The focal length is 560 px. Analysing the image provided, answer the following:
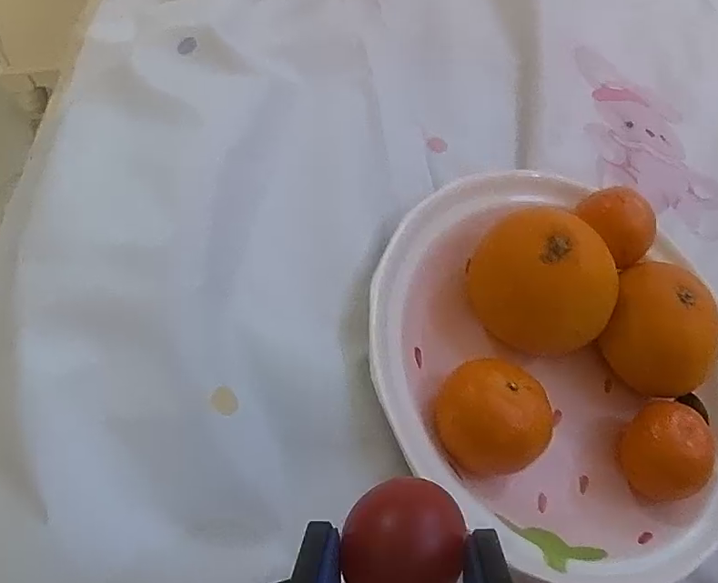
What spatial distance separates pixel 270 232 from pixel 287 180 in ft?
0.092

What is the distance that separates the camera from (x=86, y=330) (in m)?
0.188

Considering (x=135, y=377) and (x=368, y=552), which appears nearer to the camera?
(x=368, y=552)

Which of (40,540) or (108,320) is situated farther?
(108,320)

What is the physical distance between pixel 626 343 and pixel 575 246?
2.00 inches

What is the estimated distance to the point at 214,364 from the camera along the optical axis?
0.193 m

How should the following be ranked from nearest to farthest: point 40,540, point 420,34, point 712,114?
point 40,540
point 420,34
point 712,114

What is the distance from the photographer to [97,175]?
0.225 meters

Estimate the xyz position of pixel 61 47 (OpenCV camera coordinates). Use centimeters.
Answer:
(-46.3, -40.5, 73.6)

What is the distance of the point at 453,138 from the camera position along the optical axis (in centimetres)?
28.7

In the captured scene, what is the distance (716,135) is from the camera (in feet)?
1.155

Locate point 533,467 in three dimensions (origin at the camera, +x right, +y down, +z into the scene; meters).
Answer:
(0.073, 0.071, 0.216)

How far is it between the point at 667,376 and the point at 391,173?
6.11 inches

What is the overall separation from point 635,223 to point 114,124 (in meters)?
0.244

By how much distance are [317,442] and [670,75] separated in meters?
0.397

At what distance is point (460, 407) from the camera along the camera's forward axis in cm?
19.3

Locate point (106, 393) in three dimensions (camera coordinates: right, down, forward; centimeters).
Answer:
(-8.8, 3.2, 17.9)

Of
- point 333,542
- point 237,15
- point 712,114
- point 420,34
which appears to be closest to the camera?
point 333,542

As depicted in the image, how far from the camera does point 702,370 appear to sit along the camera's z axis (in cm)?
21.4

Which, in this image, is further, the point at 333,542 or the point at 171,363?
the point at 171,363

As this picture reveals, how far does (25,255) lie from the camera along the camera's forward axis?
0.207m

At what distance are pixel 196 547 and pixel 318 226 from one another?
0.445 ft

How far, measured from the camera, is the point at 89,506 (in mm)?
159
